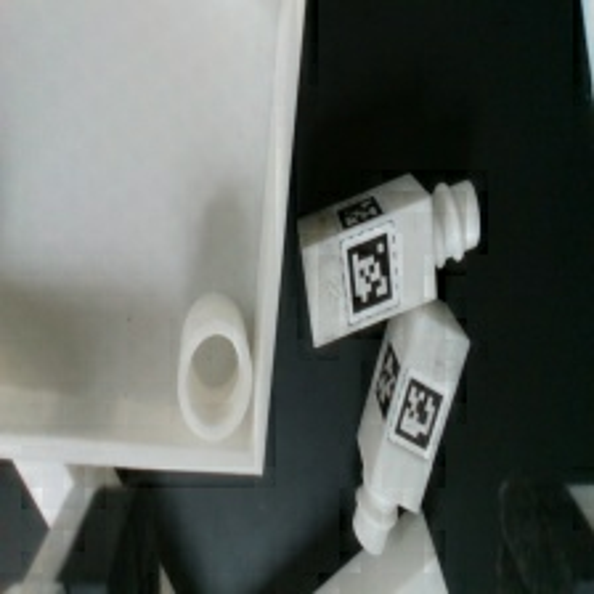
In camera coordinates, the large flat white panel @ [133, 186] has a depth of 196 millimetres.
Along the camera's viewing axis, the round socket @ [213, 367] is 210 millimetres out.
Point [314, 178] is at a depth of 221 millimetres.
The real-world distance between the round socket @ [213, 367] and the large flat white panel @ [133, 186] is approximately 61 millimetres.
